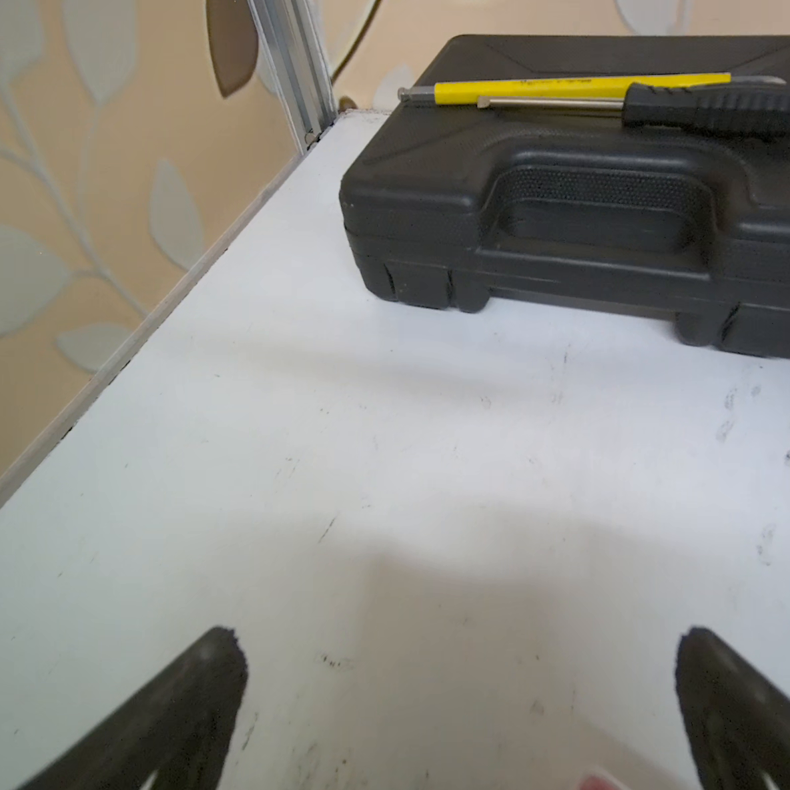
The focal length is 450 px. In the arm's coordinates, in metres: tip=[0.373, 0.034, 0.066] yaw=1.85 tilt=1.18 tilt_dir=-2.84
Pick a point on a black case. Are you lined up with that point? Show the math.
Black case: at (776, 240)
Where the gripper would land, going straight down: (470, 699)
Gap right in the image ≈ 0.114 m
Gap up in the image ≈ 0.122 m
Image right, in the arm's axes = (cos(yaw), sin(yaw)) = (cos(1.85), sin(1.85)) = (-0.276, 0.961)
Image up, in the arm's axes = (-sin(yaw), cos(yaw)) = (-0.961, -0.276)
Move = gap right × image right + gap up × image up = 0.114 × (-0.276, 0.961) + 0.122 × (-0.961, -0.276) = (-0.149, 0.076) m
New position = tip + move = (0.373, 0.034) + (-0.149, 0.076) = (0.224, 0.110) m
Length of the move = √((-0.149)² + 0.076²) = 0.167 m
Lined up (within 0.02 m)? 0.167 ≥ 0.02, so no
